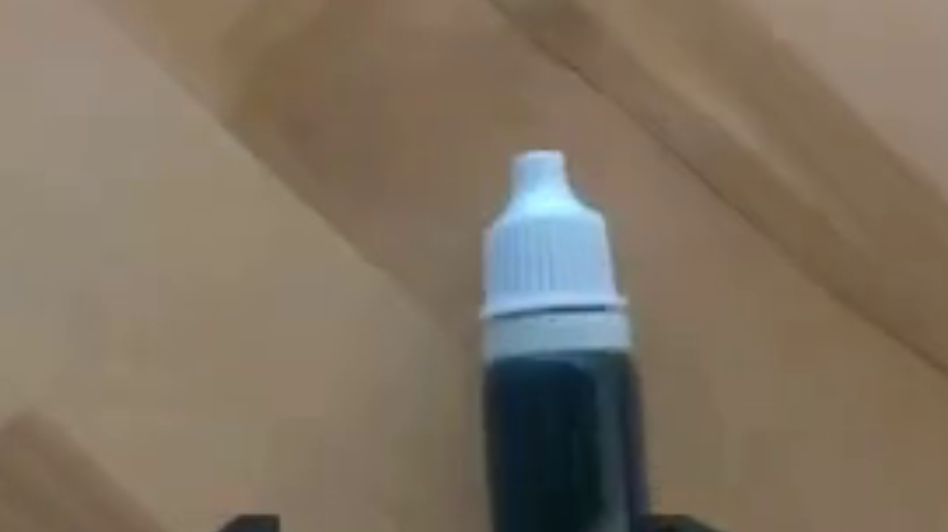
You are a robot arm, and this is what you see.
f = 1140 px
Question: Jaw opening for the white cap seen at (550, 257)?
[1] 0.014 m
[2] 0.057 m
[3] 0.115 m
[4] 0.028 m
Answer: 1

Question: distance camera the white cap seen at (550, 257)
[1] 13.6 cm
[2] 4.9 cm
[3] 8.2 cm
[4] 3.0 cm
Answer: 1

